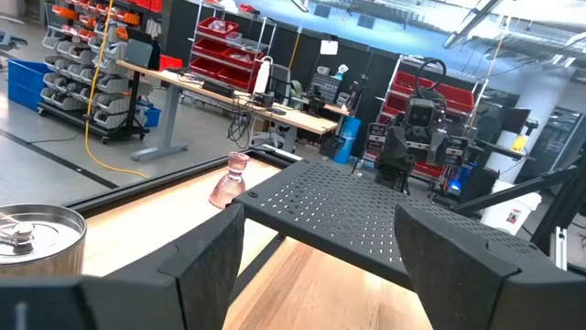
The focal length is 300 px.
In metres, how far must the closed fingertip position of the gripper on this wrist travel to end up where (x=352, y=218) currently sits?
0.186

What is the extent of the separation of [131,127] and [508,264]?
4.054 metres

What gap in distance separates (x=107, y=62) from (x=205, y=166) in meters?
3.191

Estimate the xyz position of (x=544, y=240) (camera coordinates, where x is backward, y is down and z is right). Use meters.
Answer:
(-0.670, 0.165, 0.569)

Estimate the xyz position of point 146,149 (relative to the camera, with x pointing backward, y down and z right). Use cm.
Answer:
(-330.5, -20.7, -167.2)

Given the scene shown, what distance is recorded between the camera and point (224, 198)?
518 mm

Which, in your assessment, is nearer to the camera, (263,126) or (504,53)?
(263,126)

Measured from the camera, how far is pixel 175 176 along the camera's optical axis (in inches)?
21.13

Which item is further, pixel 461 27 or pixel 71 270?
pixel 461 27

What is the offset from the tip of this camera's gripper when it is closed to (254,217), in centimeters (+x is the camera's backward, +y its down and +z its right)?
(-14.2, 2.3, -4.5)

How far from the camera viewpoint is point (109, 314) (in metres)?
0.040

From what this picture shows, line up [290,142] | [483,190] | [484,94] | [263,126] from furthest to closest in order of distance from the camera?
[484,94] → [483,190] → [263,126] → [290,142]

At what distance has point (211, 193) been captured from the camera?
539mm

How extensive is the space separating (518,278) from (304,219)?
8.02 inches

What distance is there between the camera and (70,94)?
10.519 ft

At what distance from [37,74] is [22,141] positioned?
99.8 centimetres

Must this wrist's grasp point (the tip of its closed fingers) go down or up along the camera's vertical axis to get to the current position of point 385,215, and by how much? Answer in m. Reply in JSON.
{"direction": "down", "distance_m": 0.032}

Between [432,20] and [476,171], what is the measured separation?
2431 millimetres

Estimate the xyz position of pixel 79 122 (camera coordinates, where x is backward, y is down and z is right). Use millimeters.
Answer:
(-3266, -512, -2406)

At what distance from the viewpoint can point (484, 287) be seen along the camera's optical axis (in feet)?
0.206

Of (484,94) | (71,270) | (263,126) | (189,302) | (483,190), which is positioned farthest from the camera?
(484,94)

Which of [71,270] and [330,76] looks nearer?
[71,270]

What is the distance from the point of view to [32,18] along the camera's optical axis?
14.995ft

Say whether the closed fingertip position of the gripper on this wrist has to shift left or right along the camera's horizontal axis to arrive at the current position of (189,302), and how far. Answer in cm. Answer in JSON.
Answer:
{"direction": "left", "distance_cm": 3.3}

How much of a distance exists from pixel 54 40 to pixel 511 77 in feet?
19.402

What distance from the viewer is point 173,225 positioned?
42.5 centimetres

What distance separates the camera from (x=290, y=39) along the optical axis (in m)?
4.653
